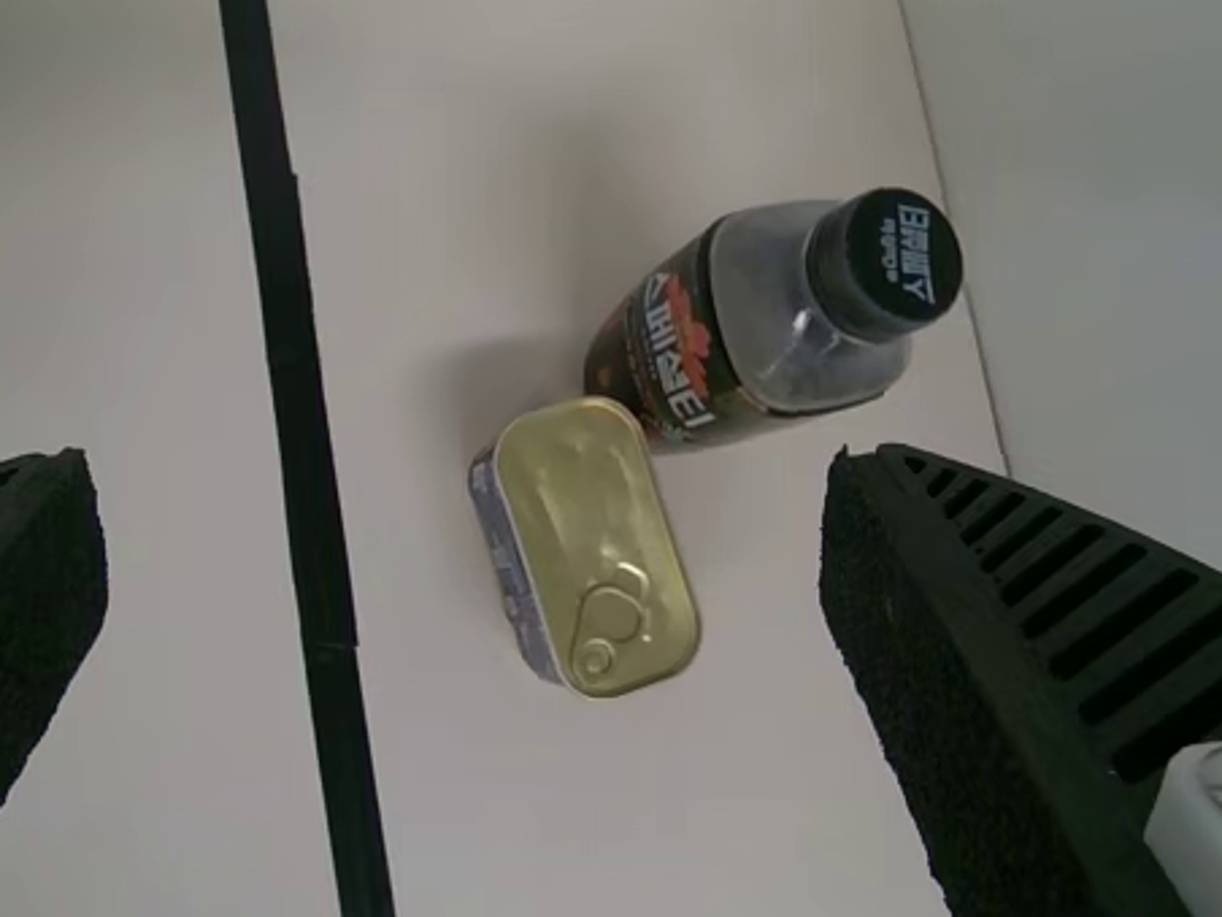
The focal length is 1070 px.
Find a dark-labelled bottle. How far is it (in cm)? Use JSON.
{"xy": [769, 320], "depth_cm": 30.5}
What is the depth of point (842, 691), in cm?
43.5
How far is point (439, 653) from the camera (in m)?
0.386
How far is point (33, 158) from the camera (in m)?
0.376
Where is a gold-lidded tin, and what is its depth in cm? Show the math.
Location: (606, 534)
Endpoints: (539, 409), (626, 690)
Span in pixels = √((626 − 539)² + (690 − 409)²) = 294 px
True span ≈ 9.9 cm
Distance = focal length × true span / span in pixels = 1070 × 9.9 / 294 = 36.0 cm
